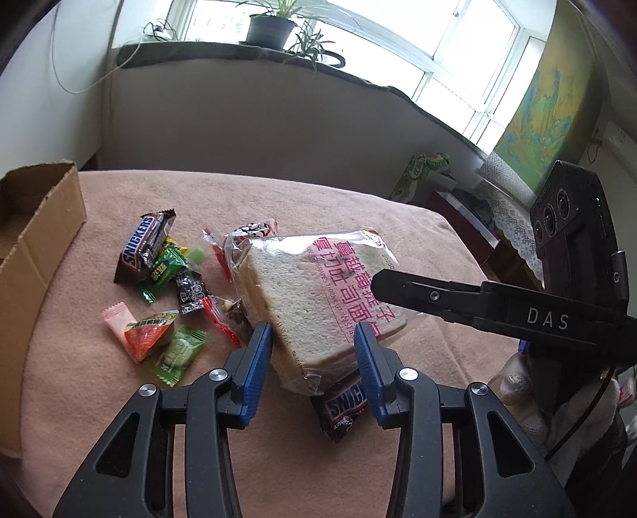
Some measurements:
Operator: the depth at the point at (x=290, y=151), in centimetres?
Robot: It's 72.3 cm away.
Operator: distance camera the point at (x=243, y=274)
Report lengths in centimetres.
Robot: 13.4 cm.
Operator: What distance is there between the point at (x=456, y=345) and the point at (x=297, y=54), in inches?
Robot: 28.1 in or so.
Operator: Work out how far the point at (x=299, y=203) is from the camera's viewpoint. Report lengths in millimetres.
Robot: Roughly 306 mm.
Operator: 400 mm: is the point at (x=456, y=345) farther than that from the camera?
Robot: nope
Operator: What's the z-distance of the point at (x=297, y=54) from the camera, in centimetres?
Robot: 46.8 cm from the camera.
